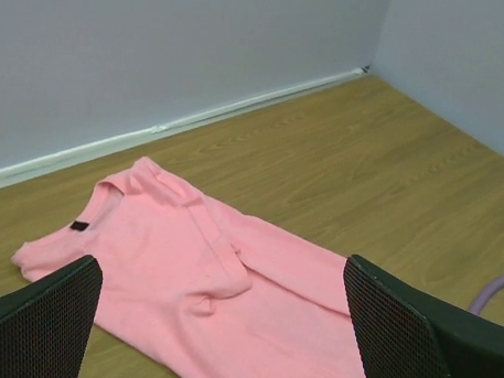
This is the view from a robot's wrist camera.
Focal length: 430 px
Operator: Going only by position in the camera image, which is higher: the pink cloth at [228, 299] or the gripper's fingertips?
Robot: the gripper's fingertips
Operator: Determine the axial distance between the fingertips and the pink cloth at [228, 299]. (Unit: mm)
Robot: 169
